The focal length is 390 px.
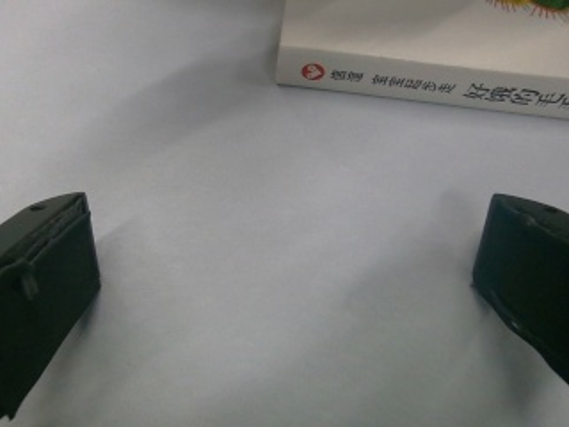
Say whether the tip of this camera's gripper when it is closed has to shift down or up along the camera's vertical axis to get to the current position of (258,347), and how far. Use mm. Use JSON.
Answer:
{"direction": "down", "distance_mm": 30}

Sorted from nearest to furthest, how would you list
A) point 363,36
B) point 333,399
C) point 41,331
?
point 41,331, point 333,399, point 363,36

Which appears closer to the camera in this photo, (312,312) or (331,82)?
(312,312)

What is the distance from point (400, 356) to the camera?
0.092 m

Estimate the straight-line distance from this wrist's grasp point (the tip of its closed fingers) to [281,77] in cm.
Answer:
4.3

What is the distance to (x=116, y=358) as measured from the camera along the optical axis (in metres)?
0.088

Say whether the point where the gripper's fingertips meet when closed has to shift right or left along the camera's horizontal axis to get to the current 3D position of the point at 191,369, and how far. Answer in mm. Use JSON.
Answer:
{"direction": "left", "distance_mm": 25}

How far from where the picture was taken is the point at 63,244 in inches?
2.74

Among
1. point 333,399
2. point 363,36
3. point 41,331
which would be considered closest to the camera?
point 41,331

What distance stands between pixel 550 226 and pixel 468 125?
0.200ft

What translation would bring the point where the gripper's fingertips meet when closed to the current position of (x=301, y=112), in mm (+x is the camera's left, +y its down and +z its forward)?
(-2, -32, 4)

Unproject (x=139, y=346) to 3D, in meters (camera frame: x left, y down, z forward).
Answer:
(0.034, 0.031, 0.089)

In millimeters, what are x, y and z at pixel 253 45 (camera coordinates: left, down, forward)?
(10, -55, 125)

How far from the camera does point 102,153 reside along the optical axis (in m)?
0.108

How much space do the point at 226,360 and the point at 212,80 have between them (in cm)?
8.2

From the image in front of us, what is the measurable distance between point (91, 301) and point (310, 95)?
0.084m

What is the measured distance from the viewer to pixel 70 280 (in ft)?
0.237

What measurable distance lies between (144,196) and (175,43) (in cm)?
5.5

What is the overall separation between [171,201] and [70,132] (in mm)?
39

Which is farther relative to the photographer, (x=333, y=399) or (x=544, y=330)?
(x=333, y=399)

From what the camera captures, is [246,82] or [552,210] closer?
[552,210]

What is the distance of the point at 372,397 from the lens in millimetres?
88

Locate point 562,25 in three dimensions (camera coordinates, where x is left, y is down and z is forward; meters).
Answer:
(-0.080, -0.054, 0.116)

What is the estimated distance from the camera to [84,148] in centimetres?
10.8

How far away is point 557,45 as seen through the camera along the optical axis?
112 mm

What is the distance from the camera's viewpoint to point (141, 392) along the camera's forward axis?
0.280ft
